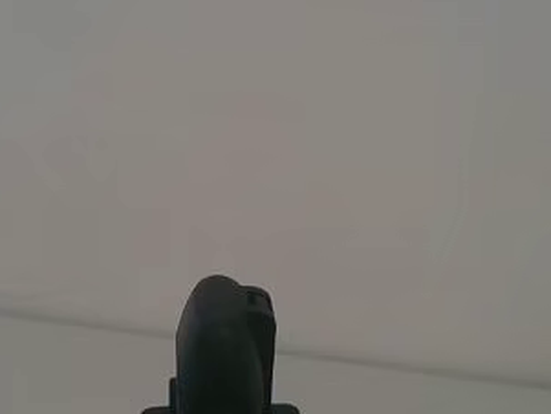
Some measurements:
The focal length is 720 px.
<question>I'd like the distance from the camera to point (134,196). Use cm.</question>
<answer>I'd estimate 50.8 centimetres.</answer>
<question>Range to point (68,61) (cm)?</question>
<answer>It's about 48.1 centimetres away.</answer>
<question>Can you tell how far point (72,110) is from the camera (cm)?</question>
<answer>Somewhere near 49.2 centimetres.</answer>
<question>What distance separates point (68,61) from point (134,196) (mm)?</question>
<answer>Around 101 millimetres, point to point.</answer>
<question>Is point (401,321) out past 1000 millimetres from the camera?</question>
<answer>no</answer>
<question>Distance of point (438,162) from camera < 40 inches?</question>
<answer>yes</answer>
